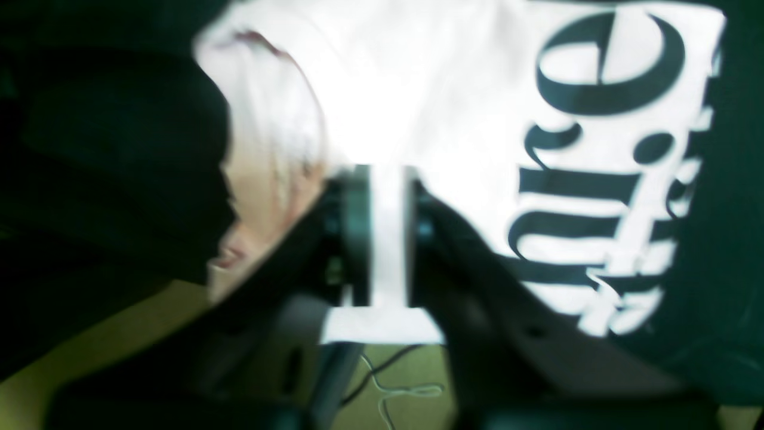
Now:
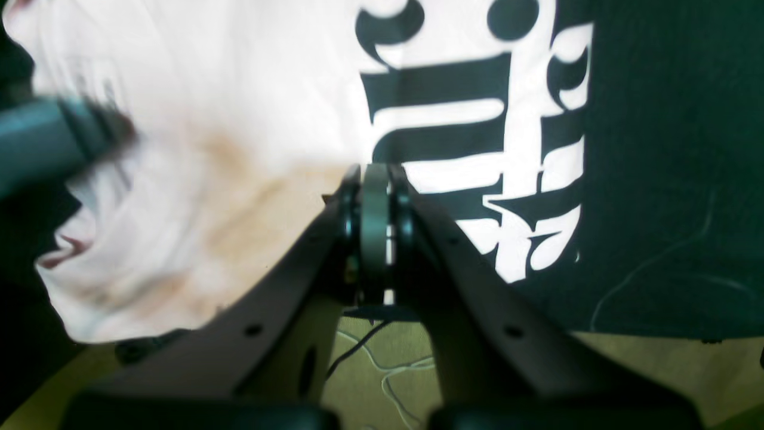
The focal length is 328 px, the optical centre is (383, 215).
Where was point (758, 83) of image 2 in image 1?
out of view
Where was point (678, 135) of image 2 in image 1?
[747, 241]
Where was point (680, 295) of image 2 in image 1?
[727, 376]
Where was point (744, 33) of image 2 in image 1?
out of view
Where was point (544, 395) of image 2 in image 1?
on the gripper
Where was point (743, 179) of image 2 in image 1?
out of view
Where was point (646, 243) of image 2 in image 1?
[705, 326]
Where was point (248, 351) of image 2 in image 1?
on the gripper
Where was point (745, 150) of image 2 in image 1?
out of view
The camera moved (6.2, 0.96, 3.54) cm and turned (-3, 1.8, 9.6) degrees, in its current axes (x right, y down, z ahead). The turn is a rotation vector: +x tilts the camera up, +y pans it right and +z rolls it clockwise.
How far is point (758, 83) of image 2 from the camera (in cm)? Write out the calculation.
In image 1: out of view, so can't triangulate
Estimated depth ≈ 15.3 cm
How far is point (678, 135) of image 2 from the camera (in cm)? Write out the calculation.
In image 1: (747, 241)
Lens distortion: too large to triangulate
Estimated depth ≈ 16.3 cm
